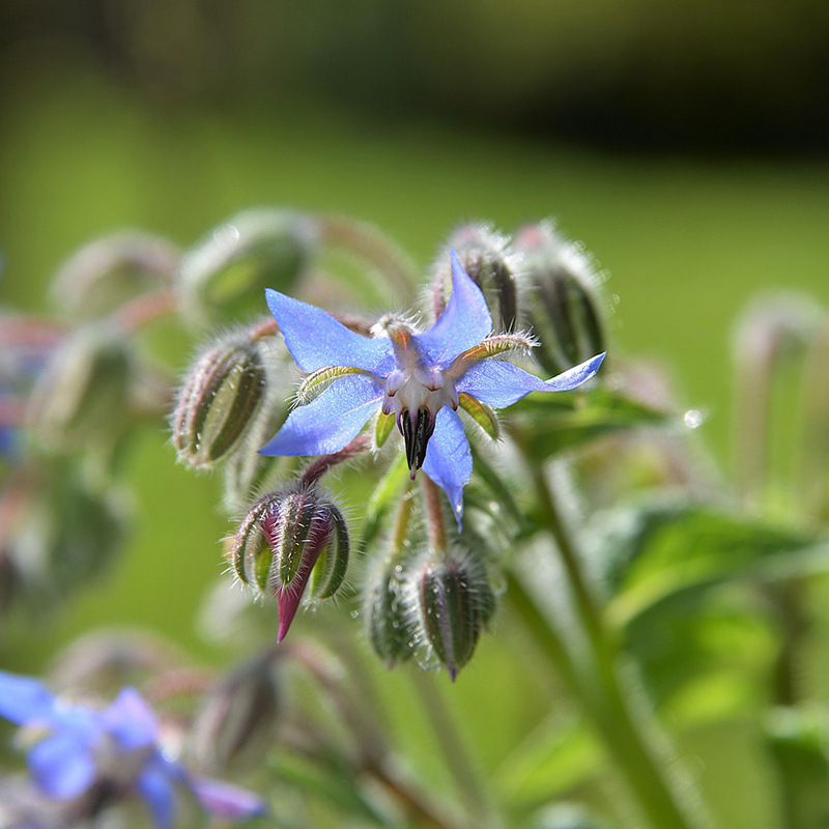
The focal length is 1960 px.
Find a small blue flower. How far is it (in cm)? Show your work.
Pixel: (407, 381)
Edges: (308, 378), (597, 369)
Size in pixels = √((597 - 308)² + (378 - 369)²) = 289 px
True size ≈ 2.3 cm
Distance from the camera = focal length · true size / size in pixels = 1960 · 2.3 / 289 = 15.6 cm
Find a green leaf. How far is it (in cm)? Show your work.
Pixel: (578, 418)
Edges: (516, 426), (672, 416)
Size in pixels = √((672 - 516)² + (426 - 416)²) = 156 px
True size ≈ 1.4 cm
Distance from the camera = focal length · true size / size in pixels = 1960 · 1.4 / 156 = 17.6 cm
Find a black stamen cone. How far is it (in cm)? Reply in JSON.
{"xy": [417, 436], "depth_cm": 15.2}
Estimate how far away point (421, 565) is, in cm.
16.8
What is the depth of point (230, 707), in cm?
19.2
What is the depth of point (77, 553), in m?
0.231
